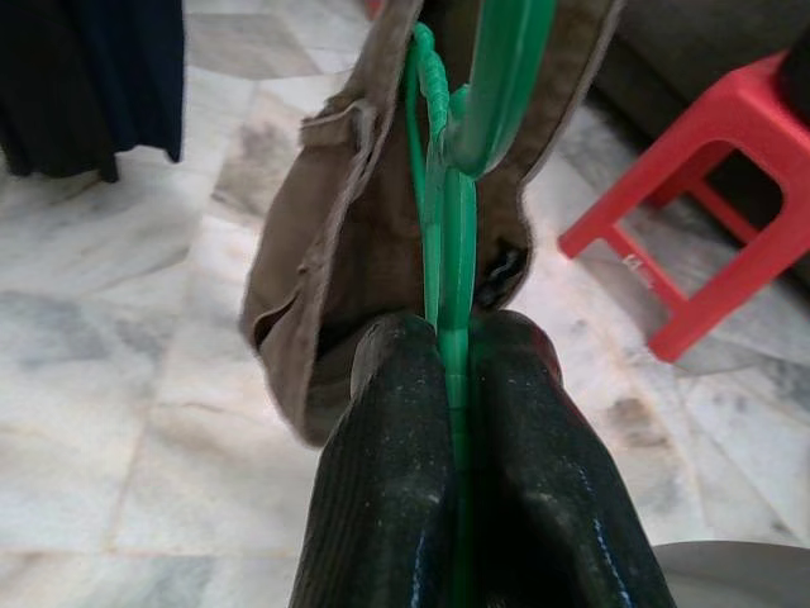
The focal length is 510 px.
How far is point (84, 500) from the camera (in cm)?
65.8
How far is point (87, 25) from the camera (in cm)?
60.7
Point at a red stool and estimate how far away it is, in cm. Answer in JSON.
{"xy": [741, 114], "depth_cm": 76.8}
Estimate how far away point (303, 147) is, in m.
0.26
